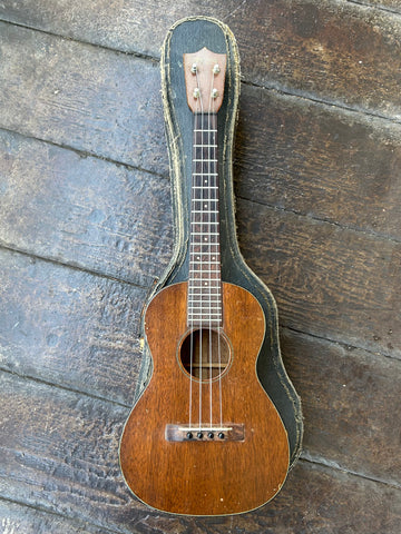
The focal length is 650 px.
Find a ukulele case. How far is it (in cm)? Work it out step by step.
Location: (182, 204)
Endpoints: (178, 23), (292, 464)
Apparent size = sqrt((292 - 178)^2 + (464 - 23)^2) = 455 px
True size: about 70.8 cm
Depth = focal length * true size / apparent size = 650 * 70.8 / 455 = 101.1 cm
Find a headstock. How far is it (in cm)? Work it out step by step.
Location: (205, 80)
Endpoints: (204, 112), (205, 47)
Apparent size = sqrt((205 - 204)^2 + (112 - 47)^2) = 65 px
True size: about 9.8 cm
Depth = focal length * true size / apparent size = 650 * 9.8 / 65 = 98.0 cm
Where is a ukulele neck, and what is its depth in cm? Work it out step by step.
Location: (205, 228)
Endpoints: (205, 326), (207, 112)
Apparent size = sqrt((207 - 205)^2 + (326 - 112)^2) = 214 px
True size: about 31.4 cm
Depth = focal length * true size / apparent size = 650 * 31.4 / 214 = 95.4 cm
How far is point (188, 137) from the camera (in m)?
1.000
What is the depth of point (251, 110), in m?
1.085
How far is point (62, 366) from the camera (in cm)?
106.7
